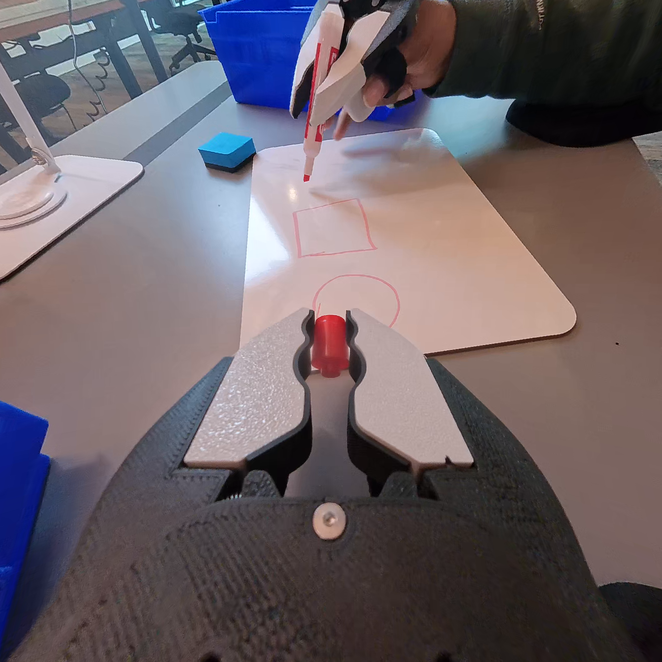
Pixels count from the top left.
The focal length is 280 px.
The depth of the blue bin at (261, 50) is 37.9 cm.
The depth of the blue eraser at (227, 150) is 32.2 cm.
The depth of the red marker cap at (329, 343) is 12.6 cm.
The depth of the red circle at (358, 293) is 21.3 cm.
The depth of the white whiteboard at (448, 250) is 23.2 cm.
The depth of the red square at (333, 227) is 26.1 cm.
